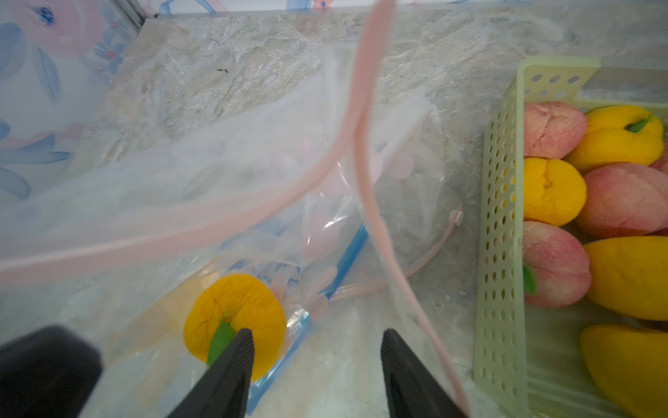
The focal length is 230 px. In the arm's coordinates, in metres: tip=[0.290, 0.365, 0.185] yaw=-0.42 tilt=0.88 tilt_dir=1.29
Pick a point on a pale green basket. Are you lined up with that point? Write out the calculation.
Pale green basket: at (523, 363)
Spot straight below the gripper: (346, 327)
Offset right in the picture ≈ 0.121 m
Offset up in the picture ≈ -0.016 m
Picture right, in the arm's axes = (cos(yaw), sin(yaw)) = (cos(-0.42), sin(-0.42)) = (0.913, -0.408)
Picture up, in the arm's axes = (-sin(yaw), cos(yaw)) = (0.408, 0.913)
Move = offset right × picture right + offset up × picture up = 0.121 × (0.913, -0.408) + (-0.016) × (0.408, 0.913) = (0.104, -0.064) m
Goal = tip + move = (0.290, 0.365) + (0.104, -0.064) = (0.394, 0.301) m
Distance to move = √(0.104² + (-0.064)²) = 0.122 m
Lined up (within 0.02 m)? 0.122 ≥ 0.02, so no
